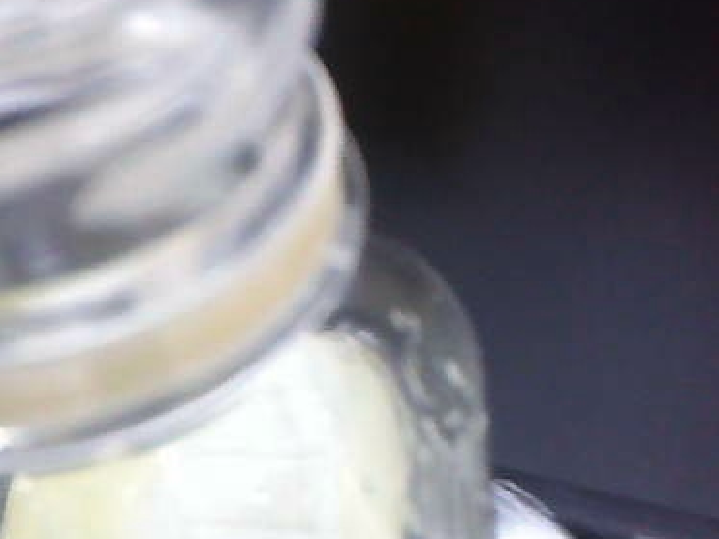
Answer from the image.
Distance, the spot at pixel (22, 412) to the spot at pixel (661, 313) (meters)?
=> 0.15 m
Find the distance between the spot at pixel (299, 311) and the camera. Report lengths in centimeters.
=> 22 cm
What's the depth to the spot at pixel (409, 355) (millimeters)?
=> 227 mm
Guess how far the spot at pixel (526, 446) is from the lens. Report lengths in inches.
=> 10 in
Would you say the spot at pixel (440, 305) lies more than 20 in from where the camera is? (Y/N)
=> N
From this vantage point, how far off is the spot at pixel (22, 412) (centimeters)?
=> 21 cm
